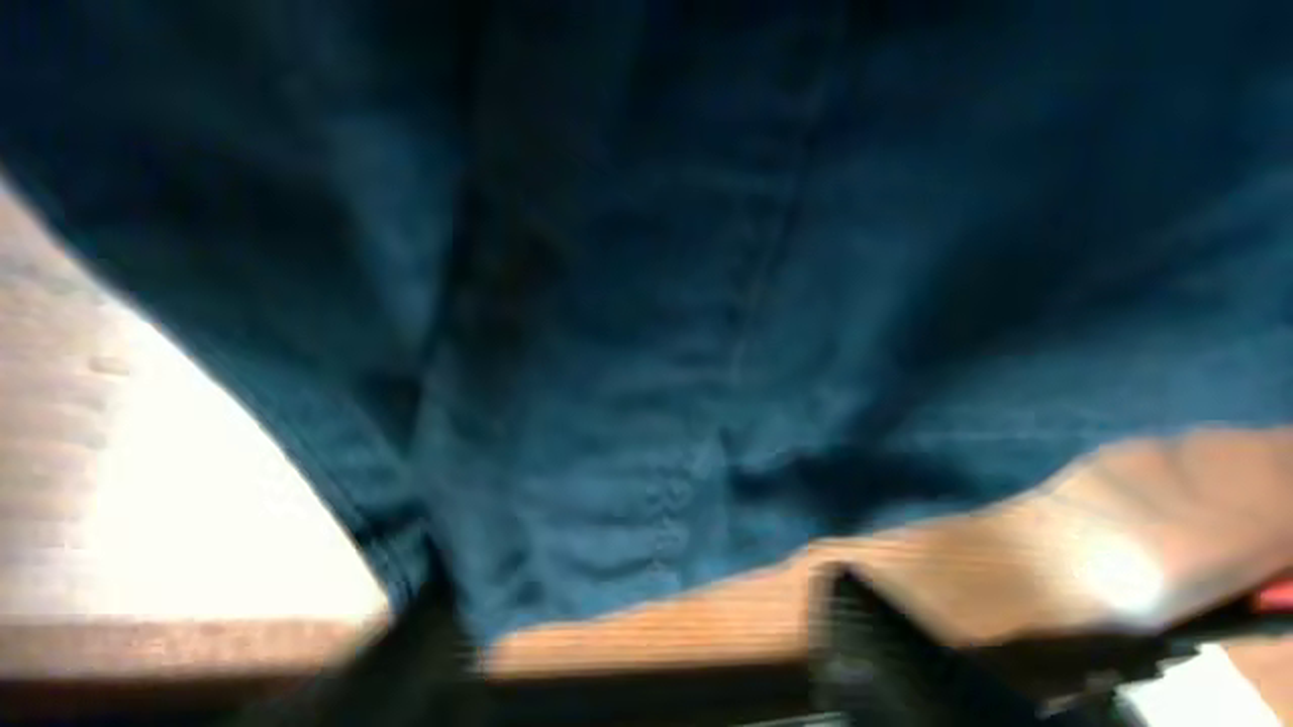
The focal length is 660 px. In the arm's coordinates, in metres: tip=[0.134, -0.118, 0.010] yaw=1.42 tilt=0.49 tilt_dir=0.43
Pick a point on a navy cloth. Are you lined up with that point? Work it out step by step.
Navy cloth: pixel (671, 285)
Spot straight below the gripper: (618, 502)
Error right in the picture ~ 0.011 m
Error up in the picture ~ 0.037 m
Picture right, in the arm's axes = (cos(yaw), sin(yaw)) = (cos(1.42), sin(1.42)) = (0.150, 0.989)
Picture up, in the arm's axes = (-sin(yaw), cos(yaw)) = (-0.989, 0.150)
Move = error right * picture right + error up * picture up = 0.011 * (0.150, 0.989) + 0.037 * (-0.989, 0.150) = (-0.035, 0.016) m
New position = tip + move = (0.134, -0.118) + (-0.035, 0.016) = (0.099, -0.102) m
Distance to move = sqrt((-0.035)**2 + 0.016**2) = 0.038 m
Lined up (within 0.02 m)? 0.038 >= 0.02, so no
